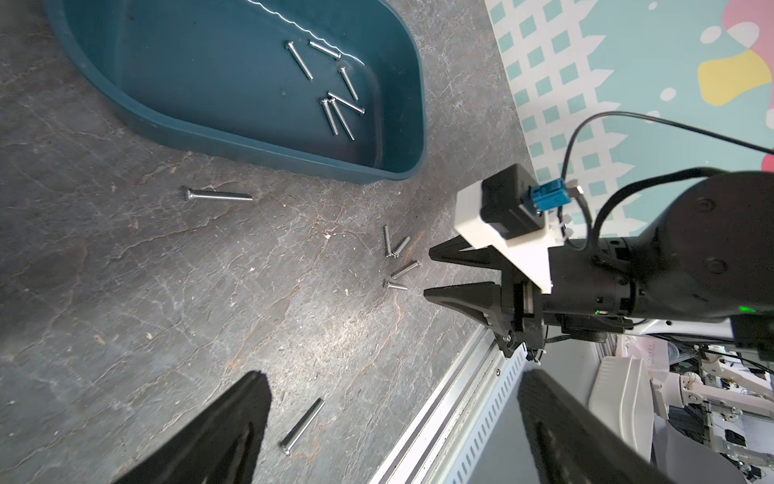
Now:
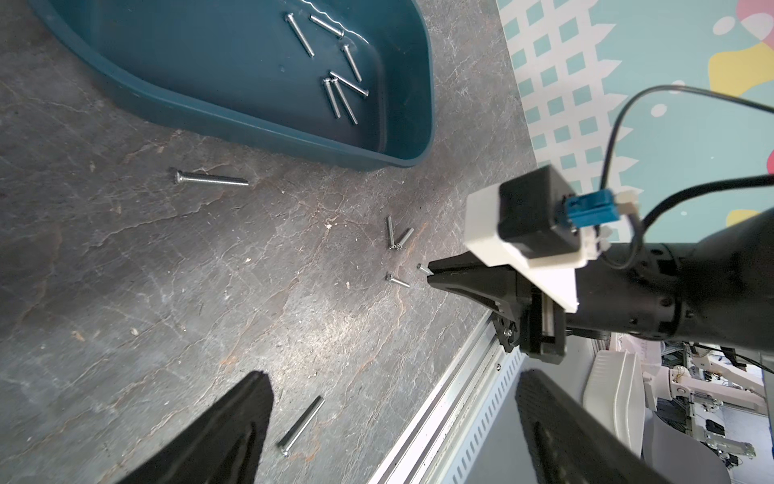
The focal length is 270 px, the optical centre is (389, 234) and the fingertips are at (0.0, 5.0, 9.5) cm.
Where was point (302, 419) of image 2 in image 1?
[303, 420]
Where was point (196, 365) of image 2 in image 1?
[204, 367]
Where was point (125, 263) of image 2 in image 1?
[141, 274]
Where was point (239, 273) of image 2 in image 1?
[244, 282]
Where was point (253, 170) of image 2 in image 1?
[257, 185]
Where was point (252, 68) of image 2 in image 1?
[255, 93]
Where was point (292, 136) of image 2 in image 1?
[292, 156]
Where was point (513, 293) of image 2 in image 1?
[498, 304]
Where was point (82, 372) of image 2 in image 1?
[102, 373]
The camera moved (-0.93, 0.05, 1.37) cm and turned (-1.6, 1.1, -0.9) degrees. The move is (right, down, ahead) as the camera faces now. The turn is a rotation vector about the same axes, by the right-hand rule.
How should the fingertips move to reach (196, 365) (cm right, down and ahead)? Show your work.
Match in image 1: (204, 367)
Lens distortion: small
Corrected for the turn = (204, 367) rotated by (1.6, -1.1, 0.9) degrees = (197, 357)
Parallax in y = 357 − 365 = -8 px, too small to triangulate
Depth ≈ 17.3 cm
Right of the camera ≈ -12.4 cm
Down from the camera ≈ 7.9 cm
Offset = (right, down, depth) − fingertips = (-12.4, 7.9, 17.3) − (0.0, 5.0, 9.5) = (-12.4, 2.9, 7.8) cm
Between the fingers? no
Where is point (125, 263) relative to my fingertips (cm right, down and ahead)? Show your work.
Match in image 1: (141, 274)
Lens distortion: small
Corrected for the turn = (141, 274) rotated by (1.6, -1.1, 0.9) degrees = (132, 263)
Parallax in x = 132 − 125 = 7 px, too small to triangulate
Depth ≈ 15.6 cm
Right of the camera = (x − centre x) × depth / focal length = (125 − 389) × 15.6 / 270 = -15.3 cm
Down from the camera = (y − centre y) × depth / focal length = (263 − 234) × 15.6 / 270 = 1.7 cm
Offset = (right, down, depth) − fingertips = (-15.3, 1.7, 15.6) − (0.0, 5.0, 9.5) = (-15.3, -3.3, 6.1) cm
Between the fingers? no
